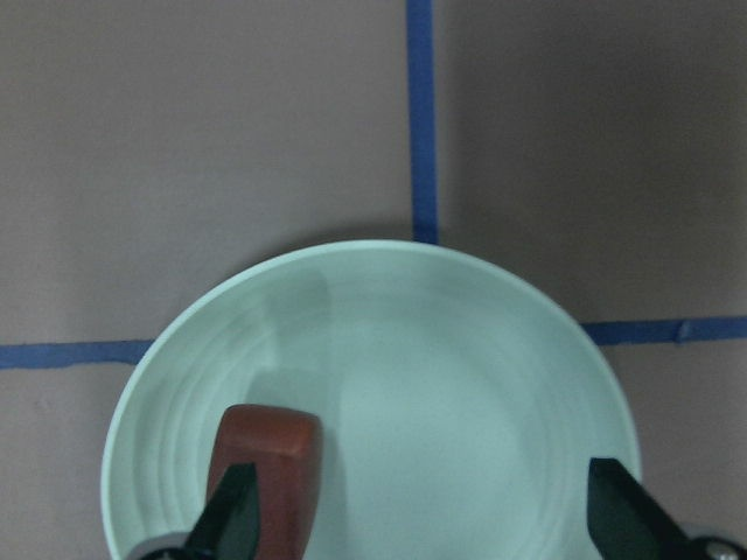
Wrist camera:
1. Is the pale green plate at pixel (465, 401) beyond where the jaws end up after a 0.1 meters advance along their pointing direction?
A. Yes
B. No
B
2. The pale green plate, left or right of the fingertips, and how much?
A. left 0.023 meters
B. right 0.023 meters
B
